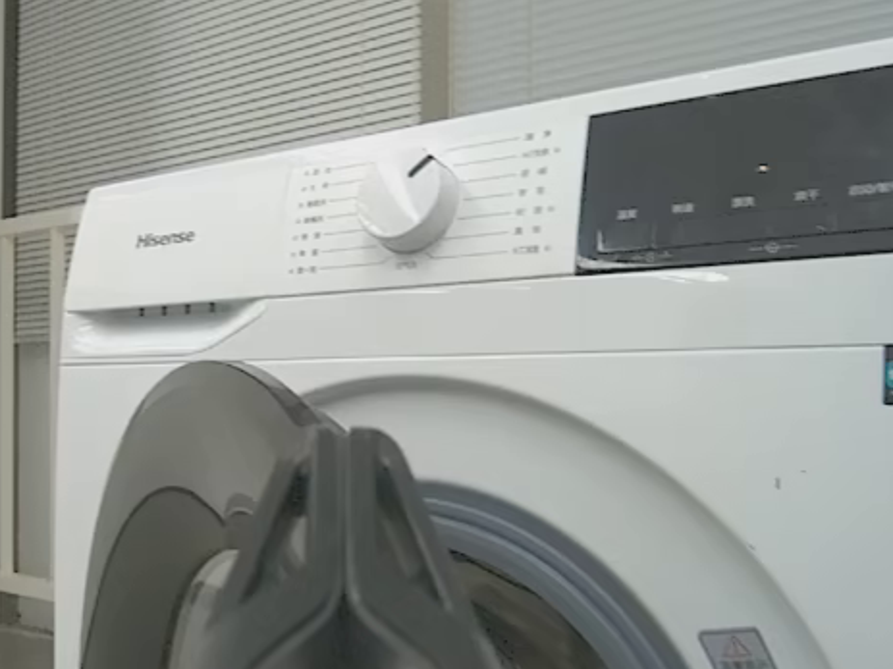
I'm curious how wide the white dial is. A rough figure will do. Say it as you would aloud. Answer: two inches
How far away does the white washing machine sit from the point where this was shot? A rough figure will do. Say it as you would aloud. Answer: sixteen inches
